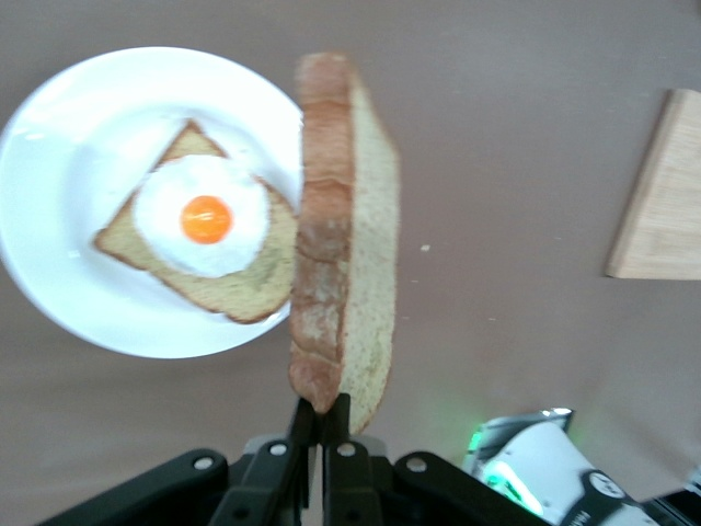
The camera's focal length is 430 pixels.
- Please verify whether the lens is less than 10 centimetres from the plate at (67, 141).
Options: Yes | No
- No
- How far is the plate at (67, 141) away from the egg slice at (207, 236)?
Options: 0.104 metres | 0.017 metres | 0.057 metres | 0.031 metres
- 0.104 metres
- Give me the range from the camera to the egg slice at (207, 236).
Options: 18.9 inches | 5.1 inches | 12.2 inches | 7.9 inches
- 12.2 inches
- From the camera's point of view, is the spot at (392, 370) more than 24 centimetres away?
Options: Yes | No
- Yes
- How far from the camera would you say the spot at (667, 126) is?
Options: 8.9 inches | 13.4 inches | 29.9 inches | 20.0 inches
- 20.0 inches
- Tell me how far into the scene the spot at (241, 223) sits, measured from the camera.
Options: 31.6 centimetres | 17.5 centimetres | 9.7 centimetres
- 31.6 centimetres
